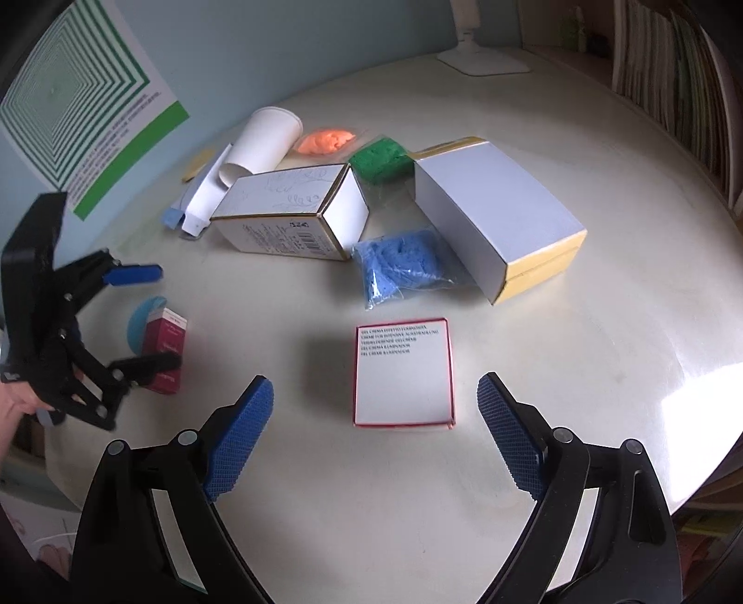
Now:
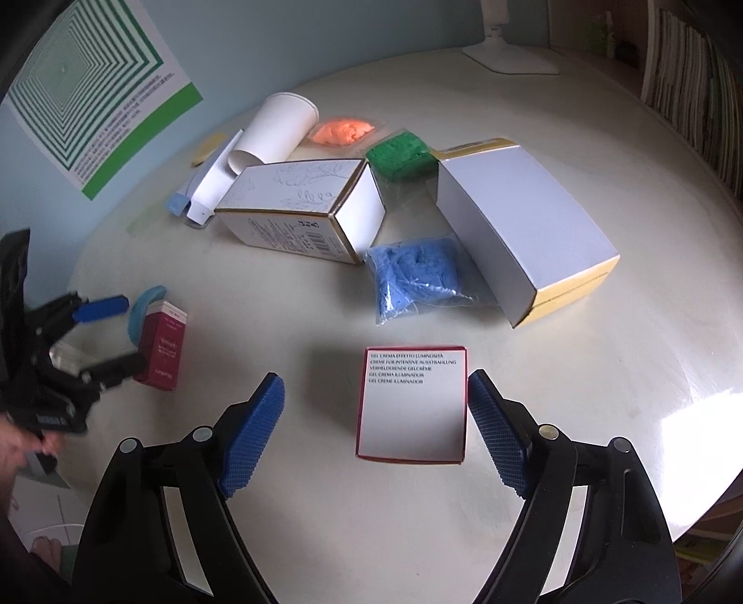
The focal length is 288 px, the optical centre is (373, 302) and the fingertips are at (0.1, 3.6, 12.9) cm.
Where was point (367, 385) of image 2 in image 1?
[359, 359]
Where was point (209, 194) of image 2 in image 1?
[202, 207]
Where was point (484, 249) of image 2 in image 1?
[459, 236]
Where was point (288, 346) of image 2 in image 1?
[285, 340]
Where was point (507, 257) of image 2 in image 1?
[479, 238]
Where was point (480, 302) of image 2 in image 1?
[459, 283]
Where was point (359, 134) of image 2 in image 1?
[341, 142]
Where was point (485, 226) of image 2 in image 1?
[458, 215]
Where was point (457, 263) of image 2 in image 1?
[436, 251]
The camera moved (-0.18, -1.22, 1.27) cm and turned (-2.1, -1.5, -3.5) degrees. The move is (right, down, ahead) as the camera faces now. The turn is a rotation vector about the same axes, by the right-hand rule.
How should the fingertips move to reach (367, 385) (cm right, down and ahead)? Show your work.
Match in image 1: (359, 359)
Lens distortion: small
With the camera's turn undone = (359, 359) rotated by (2.1, 1.5, 3.5) degrees = (364, 347)
Parallax in y = 347 - 385 = -38 px
Pixels from centre = 347 - 302 = 45 px
Depth = (focal length × move down - pixels from centre × move ahead) / parallax = (288 × (-1.22) - 45 × 1.27) / (-38) = (-351.36 - 57.15) / (-38) = -408.51 / (-38) = 10.8 cm
Right of the camera = (x - centre x) × depth / focal length = (367 - 373) × 10.8 / 288 = -0.2 cm
Down from the camera = (y - centre y) × depth / focal length = (385 - 302) × 10.8 / 288 = 3.1 cm
From the fingertips = (right, down, depth) - fingertips = (-0.2, 3.1, 10.8) - (0.1, 3.6, 12.9) = (-0.3, -0.5, -2.1) cm
Between the fingers? maybe
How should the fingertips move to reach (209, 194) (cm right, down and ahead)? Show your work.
Match in image 1: (202, 207)
Lens distortion: too large to triangulate
Estimated depth ≈ 25.1 cm
Right of the camera ≈ -17.2 cm
Down from the camera ≈ -11.4 cm
From the fingertips = (right, down, depth) - fingertips = (-17.2, -11.4, 25.1) - (0.1, 3.6, 12.9) = (-17.3, -15.0, 12.2) cm
Between the fingers? no
